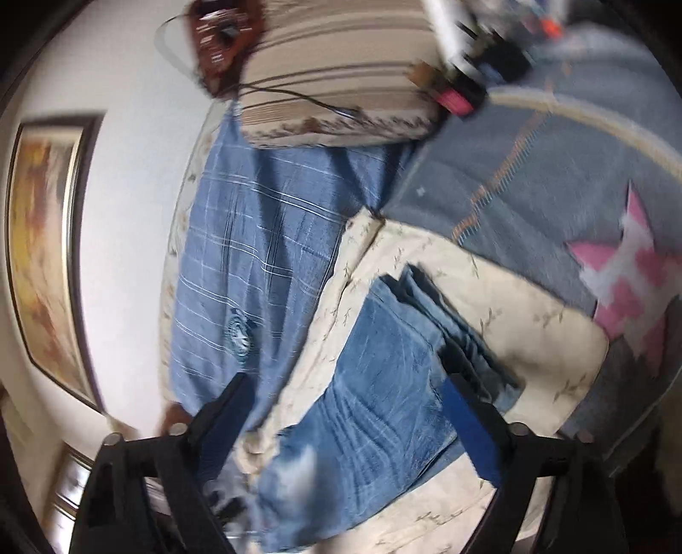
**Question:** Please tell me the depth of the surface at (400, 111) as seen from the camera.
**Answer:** Its depth is about 26.7 centimetres.

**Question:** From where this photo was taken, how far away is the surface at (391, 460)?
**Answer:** About 18.6 centimetres from the camera.

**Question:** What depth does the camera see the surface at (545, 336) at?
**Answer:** Somewhere near 11.9 centimetres.

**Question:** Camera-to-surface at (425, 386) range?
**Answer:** Somewhere near 17.9 centimetres.

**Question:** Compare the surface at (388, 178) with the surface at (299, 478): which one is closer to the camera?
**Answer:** The surface at (299, 478) is closer to the camera.

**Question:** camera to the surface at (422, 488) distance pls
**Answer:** Around 15.9 centimetres.

